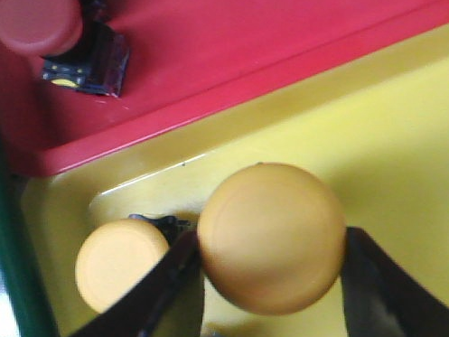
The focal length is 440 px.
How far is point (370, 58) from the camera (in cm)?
24.0
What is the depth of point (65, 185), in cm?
23.5
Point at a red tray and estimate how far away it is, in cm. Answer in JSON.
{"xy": [229, 20], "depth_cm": 27.6}
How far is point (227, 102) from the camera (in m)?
0.236
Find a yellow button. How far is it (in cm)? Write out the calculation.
Location: (272, 226)
Opposite edges: (271, 163), (271, 313)
Size in the image = 313 − 163 = 150 px
Real size ≈ 3.6 cm
Depth = focal length × real size ÷ size in the image = 440 × 3.6 ÷ 150 = 10.6 cm
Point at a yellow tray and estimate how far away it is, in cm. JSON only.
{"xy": [433, 135], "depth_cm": 25.9}
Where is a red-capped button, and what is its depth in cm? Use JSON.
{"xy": [37, 15], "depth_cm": 19.9}
